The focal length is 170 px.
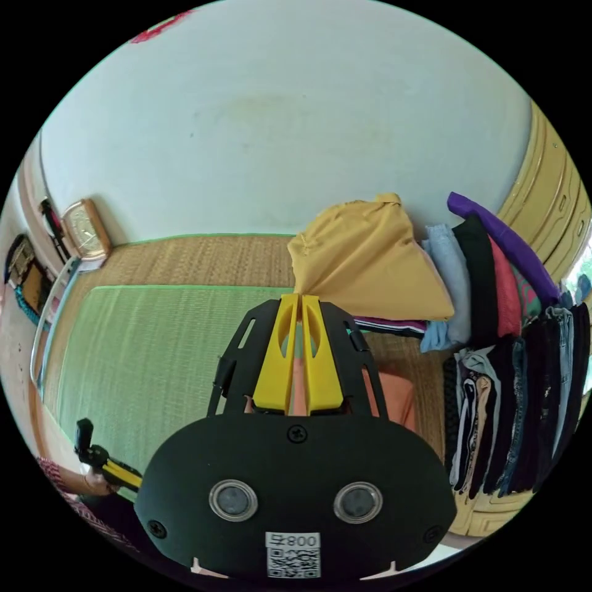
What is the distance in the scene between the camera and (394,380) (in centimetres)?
32.9

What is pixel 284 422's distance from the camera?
0.047 meters

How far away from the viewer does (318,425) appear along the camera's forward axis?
4.7cm
